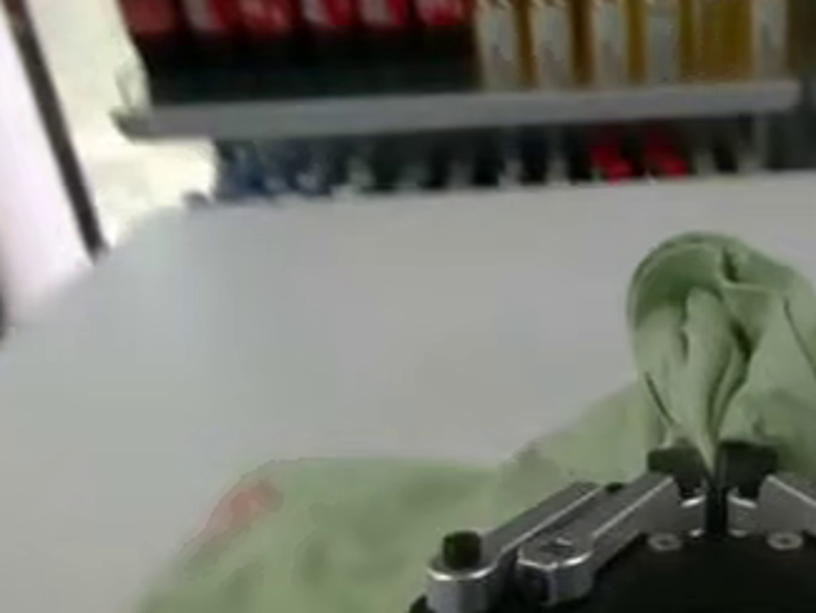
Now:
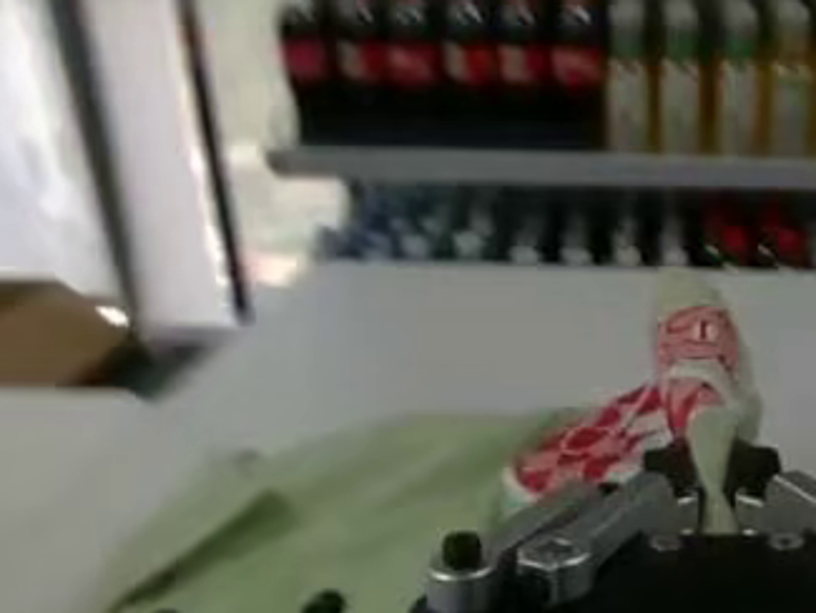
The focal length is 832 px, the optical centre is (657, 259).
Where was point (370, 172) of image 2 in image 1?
[234, 129]
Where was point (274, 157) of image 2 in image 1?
[125, 121]
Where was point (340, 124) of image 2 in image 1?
[193, 80]
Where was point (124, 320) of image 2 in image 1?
out of view
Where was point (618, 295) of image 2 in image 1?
[483, 219]
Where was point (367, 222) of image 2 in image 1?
[241, 184]
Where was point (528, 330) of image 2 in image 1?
[390, 259]
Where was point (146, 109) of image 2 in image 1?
out of view
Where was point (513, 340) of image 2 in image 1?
[375, 270]
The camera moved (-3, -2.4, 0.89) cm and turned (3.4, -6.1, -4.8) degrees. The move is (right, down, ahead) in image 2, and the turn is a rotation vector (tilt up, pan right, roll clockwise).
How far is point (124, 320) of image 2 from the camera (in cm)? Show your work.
In image 1: out of view, so can't triangulate
Estimated depth ≈ 190.7 cm
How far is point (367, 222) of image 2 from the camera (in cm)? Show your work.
In image 1: (241, 184)
Lens distortion: small
With the camera's turn undone = (241, 184) rotated by (-3.4, 6.1, 4.8) degrees = (353, 207)
Shift in y = 207 - 222 = -15 px
Pixels from centre = 207 - 259 = -52 px
Depth = (focal length × move down - pixels from centre × move ahead) / shift = (832 × (-2.4) - (-52) × 0.89) / (-15) = (-1996.8 - (-46.28)) / (-15) = -1950.52 / (-15) = 130.0 cm
